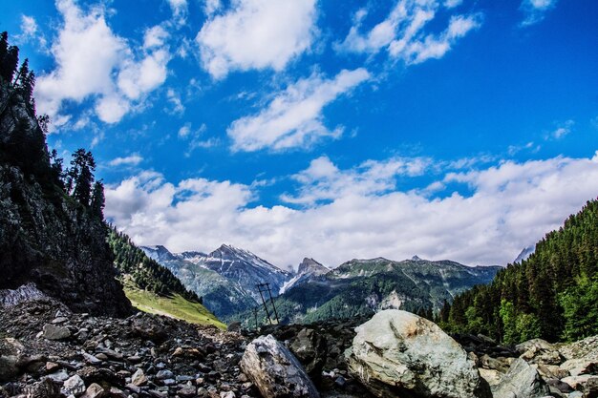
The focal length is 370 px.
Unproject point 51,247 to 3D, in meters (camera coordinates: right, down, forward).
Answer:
(-48.86, 9.60, 73.50)

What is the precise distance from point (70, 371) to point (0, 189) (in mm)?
68505

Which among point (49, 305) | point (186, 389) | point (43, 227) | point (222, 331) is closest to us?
point (186, 389)

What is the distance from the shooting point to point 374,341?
18891 mm

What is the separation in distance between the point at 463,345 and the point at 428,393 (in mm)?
40824

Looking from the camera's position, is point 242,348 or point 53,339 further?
point 242,348

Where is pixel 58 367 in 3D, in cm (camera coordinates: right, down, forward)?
(-812, 571, 1260)

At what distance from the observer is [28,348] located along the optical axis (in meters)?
13.5

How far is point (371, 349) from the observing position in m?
18.8

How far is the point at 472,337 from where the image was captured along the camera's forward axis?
58.0 metres

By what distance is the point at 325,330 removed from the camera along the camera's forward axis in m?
51.2

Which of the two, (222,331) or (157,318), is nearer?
(157,318)

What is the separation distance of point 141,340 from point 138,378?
19.2 ft

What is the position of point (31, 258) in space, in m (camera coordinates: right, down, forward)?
(-45.99, 10.17, 64.00)

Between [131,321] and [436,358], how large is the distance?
1653 centimetres

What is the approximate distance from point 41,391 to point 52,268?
6906cm

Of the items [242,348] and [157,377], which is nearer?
[157,377]

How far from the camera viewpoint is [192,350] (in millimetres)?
18188

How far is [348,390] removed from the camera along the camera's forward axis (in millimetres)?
19156

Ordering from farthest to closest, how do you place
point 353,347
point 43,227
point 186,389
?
point 43,227, point 353,347, point 186,389

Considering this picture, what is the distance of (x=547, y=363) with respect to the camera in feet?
137

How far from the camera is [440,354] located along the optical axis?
18.0 meters

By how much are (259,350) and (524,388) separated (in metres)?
16.4
